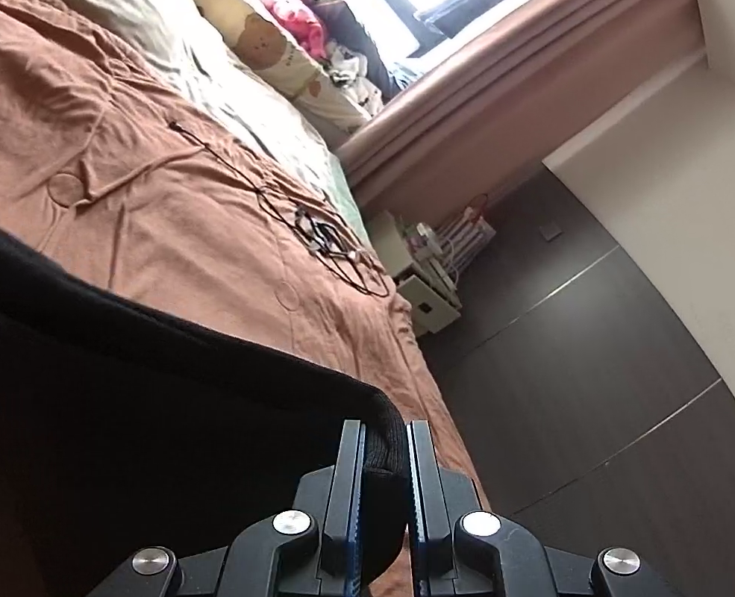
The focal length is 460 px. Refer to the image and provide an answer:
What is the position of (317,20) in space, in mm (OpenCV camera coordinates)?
(-206, -1108, 1586)

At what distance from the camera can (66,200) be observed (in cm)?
46.1

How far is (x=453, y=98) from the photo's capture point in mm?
1697

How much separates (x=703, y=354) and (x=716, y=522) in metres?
0.635

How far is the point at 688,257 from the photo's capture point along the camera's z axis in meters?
1.573

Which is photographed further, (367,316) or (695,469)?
(695,469)

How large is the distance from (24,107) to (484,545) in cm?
67.8

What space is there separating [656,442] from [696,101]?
1.757 metres

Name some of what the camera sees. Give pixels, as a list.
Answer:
- brown bedcover (4,93)

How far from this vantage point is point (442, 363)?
2.061 metres

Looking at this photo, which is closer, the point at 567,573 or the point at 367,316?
the point at 567,573

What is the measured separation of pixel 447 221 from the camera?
214.7 cm

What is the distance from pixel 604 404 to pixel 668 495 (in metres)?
0.446

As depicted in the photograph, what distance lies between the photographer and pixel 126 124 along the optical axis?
1.988 feet

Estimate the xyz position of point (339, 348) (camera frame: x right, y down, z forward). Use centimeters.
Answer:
(-4.8, 8.6, 79.2)

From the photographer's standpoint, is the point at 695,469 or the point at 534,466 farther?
the point at 534,466

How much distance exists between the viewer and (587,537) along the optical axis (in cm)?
137.1

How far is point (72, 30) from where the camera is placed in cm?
58.1
